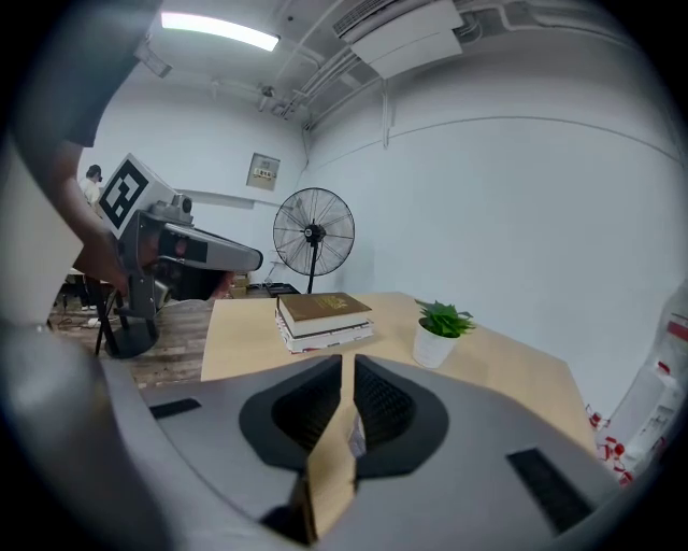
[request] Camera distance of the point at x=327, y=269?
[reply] 143.4 cm
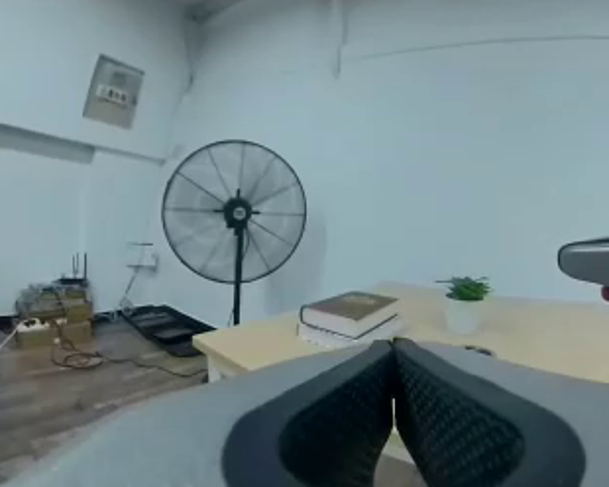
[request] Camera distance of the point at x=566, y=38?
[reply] 91.1 cm
